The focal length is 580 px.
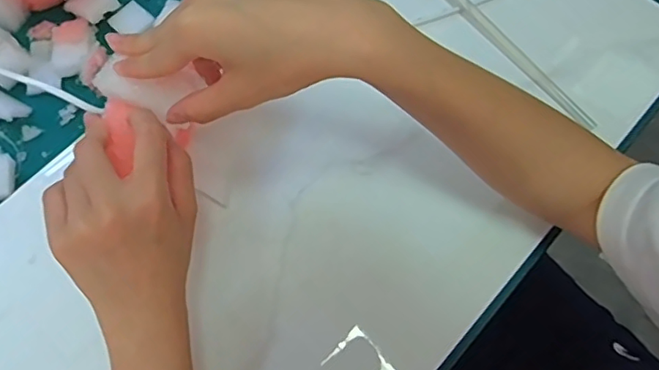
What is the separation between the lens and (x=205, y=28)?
0.817ft

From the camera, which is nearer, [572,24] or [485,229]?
[485,229]

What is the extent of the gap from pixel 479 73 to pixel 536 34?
0.17 metres

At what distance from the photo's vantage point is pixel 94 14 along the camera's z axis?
451mm

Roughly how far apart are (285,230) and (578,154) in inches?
7.67

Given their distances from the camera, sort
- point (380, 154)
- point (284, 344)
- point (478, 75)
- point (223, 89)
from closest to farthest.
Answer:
1. point (223, 89)
2. point (478, 75)
3. point (284, 344)
4. point (380, 154)

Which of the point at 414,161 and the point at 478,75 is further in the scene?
the point at 414,161

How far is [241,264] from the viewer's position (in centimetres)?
39.8

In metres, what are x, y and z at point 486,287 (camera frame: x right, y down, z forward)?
(0.106, 0.068, 0.406)

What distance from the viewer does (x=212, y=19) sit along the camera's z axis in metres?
0.25

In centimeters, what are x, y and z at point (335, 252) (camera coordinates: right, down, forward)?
(0.4, 4.6, 40.9)

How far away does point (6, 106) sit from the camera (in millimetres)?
426

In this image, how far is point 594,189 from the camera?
13.25 inches

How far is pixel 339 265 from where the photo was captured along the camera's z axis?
1.337ft

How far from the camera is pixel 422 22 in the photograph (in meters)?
0.47

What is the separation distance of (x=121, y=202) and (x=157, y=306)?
65mm

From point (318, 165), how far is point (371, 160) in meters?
0.04

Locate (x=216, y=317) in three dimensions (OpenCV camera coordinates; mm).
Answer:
(-75, 87, 386)

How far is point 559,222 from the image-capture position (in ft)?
1.23

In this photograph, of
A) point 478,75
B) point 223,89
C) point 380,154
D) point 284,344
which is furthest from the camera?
point 380,154

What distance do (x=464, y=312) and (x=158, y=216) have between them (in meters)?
0.22

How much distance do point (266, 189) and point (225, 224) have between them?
3.9 centimetres

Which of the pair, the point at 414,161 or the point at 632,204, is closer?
the point at 632,204
